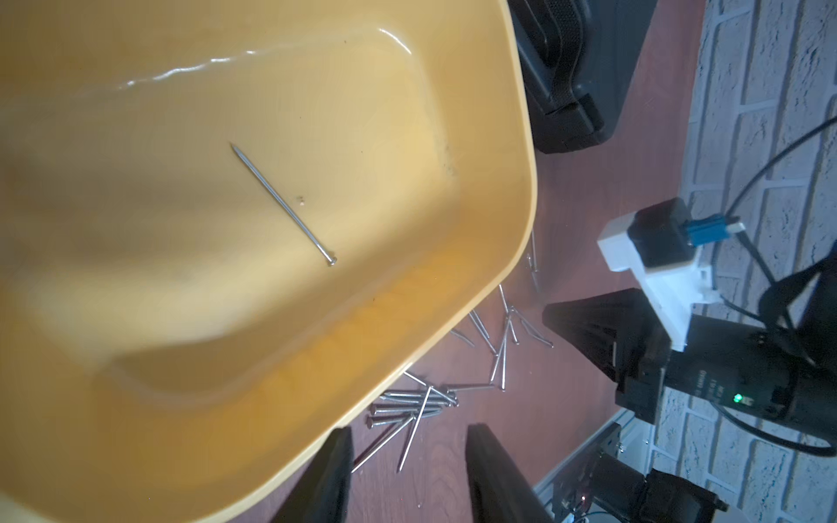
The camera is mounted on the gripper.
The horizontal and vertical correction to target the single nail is 0.07 meters left and 0.04 meters up.
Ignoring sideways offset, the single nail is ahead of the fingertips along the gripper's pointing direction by 0.09 meters.
